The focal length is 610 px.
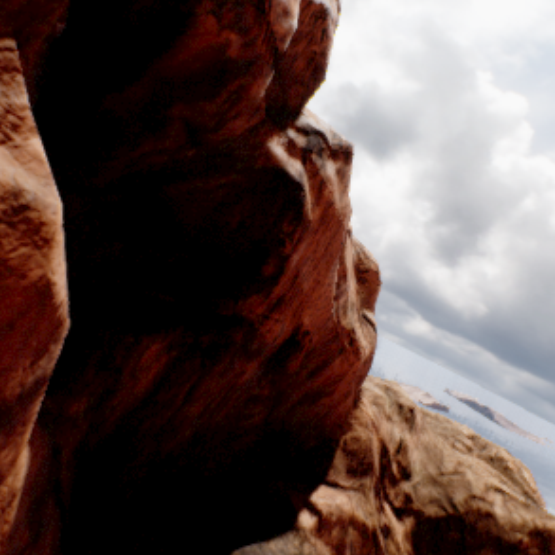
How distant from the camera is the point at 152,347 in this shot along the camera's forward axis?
7821mm

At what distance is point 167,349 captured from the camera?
321 inches

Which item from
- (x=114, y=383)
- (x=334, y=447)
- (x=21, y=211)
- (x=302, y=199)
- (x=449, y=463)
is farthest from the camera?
(x=449, y=463)

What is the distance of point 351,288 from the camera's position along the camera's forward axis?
14.2 meters

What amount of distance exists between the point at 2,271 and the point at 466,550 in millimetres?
13845

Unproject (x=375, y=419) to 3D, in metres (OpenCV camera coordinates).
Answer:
(2.55, 3.61, 15.29)

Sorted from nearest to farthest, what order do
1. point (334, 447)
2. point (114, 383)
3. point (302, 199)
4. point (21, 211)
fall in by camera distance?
point (21, 211) < point (114, 383) < point (302, 199) < point (334, 447)

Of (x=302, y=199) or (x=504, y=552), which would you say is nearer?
(x=302, y=199)

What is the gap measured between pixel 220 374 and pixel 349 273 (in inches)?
225

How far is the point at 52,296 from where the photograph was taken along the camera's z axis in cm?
428

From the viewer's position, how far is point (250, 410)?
1118 centimetres

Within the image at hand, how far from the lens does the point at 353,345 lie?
1289 cm

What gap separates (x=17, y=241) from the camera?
3972 mm

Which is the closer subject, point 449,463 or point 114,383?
point 114,383

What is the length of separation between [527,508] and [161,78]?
14469 millimetres

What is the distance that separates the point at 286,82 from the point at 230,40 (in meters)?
2.57

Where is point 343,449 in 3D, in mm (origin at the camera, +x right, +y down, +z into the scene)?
(1457, 3676, 12889)

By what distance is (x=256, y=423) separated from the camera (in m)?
11.2

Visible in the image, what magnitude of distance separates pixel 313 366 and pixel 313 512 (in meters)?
2.69

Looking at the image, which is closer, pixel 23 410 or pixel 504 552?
pixel 23 410

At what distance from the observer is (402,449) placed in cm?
1594

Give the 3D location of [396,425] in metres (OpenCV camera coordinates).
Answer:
(3.48, 4.25, 17.30)

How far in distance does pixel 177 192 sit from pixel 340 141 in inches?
162
